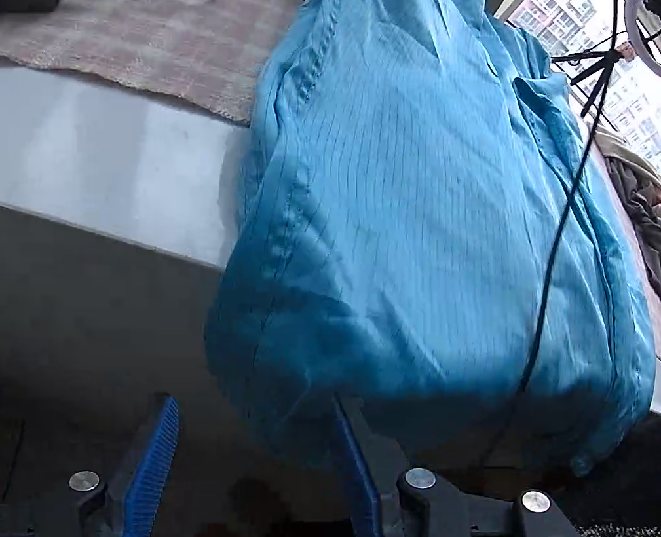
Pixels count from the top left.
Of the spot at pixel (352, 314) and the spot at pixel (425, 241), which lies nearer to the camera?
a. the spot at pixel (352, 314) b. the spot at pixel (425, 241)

a. the spot at pixel (352, 314)

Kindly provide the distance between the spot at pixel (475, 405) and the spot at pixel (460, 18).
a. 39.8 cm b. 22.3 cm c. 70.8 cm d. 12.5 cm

a. 39.8 cm

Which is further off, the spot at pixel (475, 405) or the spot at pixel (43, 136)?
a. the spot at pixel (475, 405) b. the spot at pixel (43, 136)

a. the spot at pixel (475, 405)

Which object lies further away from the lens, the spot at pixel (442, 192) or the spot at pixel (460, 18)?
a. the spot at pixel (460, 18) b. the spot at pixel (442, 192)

a. the spot at pixel (460, 18)

